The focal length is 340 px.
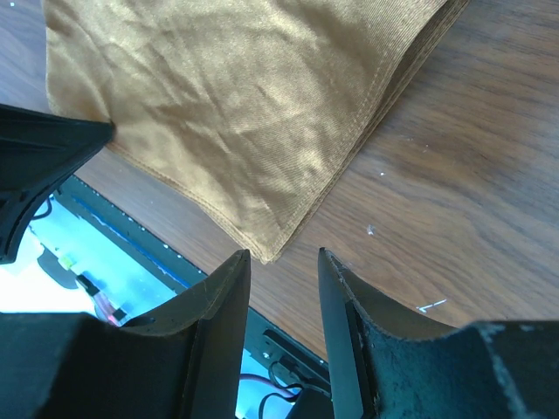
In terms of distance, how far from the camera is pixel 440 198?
0.541 feet

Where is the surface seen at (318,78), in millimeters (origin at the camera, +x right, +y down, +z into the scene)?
(15, -65, 163)

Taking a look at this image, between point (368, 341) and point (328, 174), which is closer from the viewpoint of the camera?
point (368, 341)

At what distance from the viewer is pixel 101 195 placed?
18.18 inches

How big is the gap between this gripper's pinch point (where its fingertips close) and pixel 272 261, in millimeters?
145

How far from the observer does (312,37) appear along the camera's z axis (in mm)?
153

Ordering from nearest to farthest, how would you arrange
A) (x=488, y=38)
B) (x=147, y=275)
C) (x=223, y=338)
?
1. (x=223, y=338)
2. (x=488, y=38)
3. (x=147, y=275)

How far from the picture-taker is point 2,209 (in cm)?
20.9

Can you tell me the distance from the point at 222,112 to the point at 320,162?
73mm

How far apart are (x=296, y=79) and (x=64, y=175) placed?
7.44 inches

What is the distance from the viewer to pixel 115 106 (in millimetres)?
275

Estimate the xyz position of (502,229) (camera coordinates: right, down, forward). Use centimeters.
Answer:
(9.8, 0.6, 15.5)

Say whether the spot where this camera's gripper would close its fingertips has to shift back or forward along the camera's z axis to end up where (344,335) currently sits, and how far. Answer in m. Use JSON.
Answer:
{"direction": "back", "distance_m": 0.068}

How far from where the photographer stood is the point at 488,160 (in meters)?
0.141

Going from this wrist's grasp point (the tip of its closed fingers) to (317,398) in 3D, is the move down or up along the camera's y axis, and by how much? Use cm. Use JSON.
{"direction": "down", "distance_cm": 17.0}

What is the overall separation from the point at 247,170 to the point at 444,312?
0.154 metres

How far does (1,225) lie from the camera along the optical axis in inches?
8.28

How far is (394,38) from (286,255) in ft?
0.594

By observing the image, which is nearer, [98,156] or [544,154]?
[544,154]

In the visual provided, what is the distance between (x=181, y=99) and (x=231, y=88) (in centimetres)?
5.0

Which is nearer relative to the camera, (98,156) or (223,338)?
(223,338)

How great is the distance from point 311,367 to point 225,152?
0.251 m

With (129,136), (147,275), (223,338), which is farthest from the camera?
(147,275)

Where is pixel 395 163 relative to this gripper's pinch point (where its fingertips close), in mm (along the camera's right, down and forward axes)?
(55, -43, 19)

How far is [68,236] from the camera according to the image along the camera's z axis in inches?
29.31

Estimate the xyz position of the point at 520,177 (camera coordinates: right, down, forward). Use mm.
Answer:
(94, -15, 137)

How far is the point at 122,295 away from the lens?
0.781m
